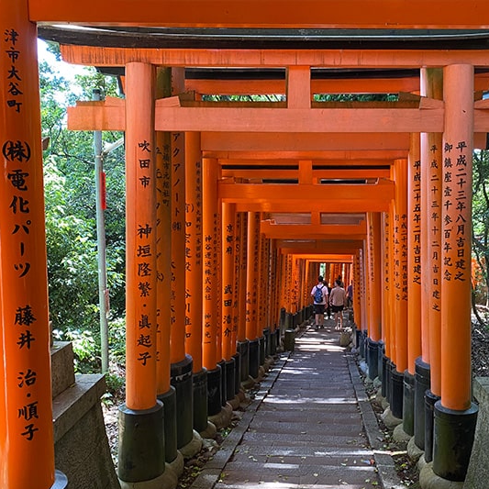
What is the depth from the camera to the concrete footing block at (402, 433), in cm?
660.5
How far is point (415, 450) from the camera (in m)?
5.672
